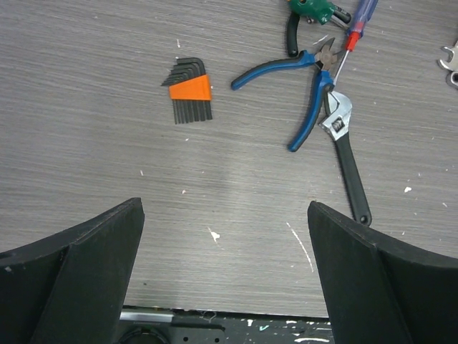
required lateral move for the black-handled adjustable wrench located at (343, 142): Right
gap fingertips the blue-and-red-handled screwdriver located at (361, 21): 34.7 cm
the orange holder located at (189, 91) L-R distance from jaws: 4.7 cm to the left
the orange holder located at (189, 91) along-axis offset from the gripper tips: 21.5 cm
